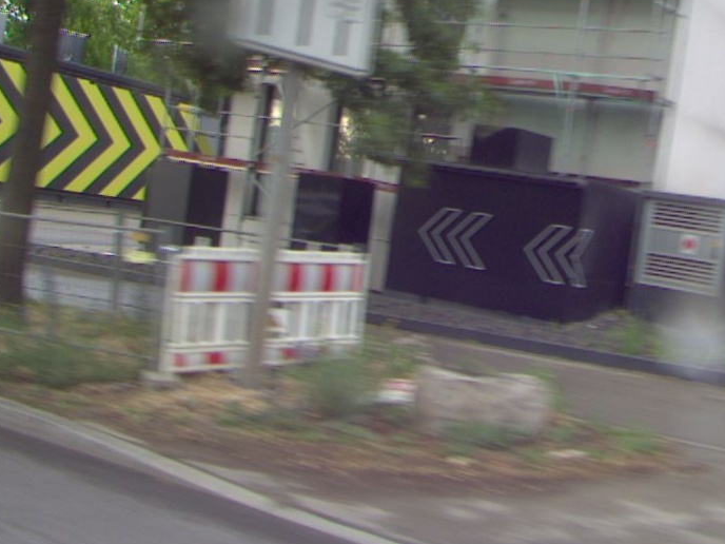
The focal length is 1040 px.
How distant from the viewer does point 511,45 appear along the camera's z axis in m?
19.1

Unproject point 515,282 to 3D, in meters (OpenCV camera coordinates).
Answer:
(2.41, 0.16, 16.16)

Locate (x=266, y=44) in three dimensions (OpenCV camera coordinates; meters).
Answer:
(-0.71, -1.68, 8.24)

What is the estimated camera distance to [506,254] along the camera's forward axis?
16260 millimetres

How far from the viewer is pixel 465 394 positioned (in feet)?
25.1

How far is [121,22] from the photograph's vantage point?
69583 mm

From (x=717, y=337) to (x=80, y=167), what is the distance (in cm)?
3927

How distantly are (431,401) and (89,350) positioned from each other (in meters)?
3.94

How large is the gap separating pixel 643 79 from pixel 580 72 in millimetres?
1259

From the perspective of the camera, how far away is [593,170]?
1801 centimetres

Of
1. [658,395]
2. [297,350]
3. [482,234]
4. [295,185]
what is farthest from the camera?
[295,185]

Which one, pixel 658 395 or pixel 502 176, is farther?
pixel 502 176

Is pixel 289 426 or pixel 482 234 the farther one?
pixel 482 234

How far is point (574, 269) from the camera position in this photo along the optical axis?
1547 cm

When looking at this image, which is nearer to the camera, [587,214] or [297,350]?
[297,350]

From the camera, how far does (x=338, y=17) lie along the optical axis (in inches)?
338

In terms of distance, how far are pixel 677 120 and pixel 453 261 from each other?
4.76 metres

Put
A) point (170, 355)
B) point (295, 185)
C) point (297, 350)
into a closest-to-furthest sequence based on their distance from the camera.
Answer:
point (170, 355) → point (297, 350) → point (295, 185)

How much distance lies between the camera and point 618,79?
58.2 feet

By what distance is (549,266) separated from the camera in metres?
15.7

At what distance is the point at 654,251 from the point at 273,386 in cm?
1037

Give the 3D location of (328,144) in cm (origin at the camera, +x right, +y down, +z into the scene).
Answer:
(-65, -255, 2210)

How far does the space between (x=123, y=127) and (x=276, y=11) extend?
4482 centimetres
